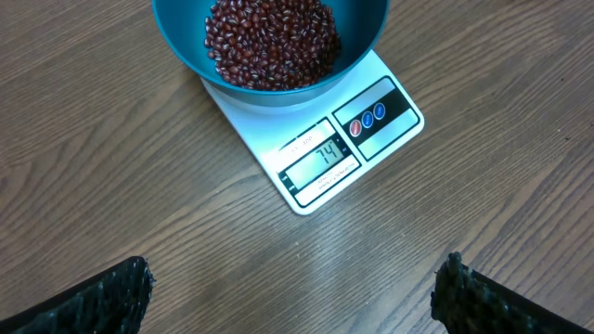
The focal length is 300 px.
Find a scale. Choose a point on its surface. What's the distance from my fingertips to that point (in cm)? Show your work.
Where the fingertips would meet: pixel (295, 274), depth: about 9.5 cm
Scale: pixel (320, 144), depth: about 27.2 cm
Ahead = object depth - fingertip depth = 27.2 - 9.5 = 17.7 cm
Right of the fingertips: about 2.1 cm
Down from the fingertips: about -5.5 cm
Straight-line distance = sqrt(ahead^2 + right^2 + down^2) = sqrt(17.7^2 + 2.1^2 + (-5.5)^2) = 18.7 cm
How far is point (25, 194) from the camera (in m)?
0.277
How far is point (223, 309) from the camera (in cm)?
26.1
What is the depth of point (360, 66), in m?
0.285
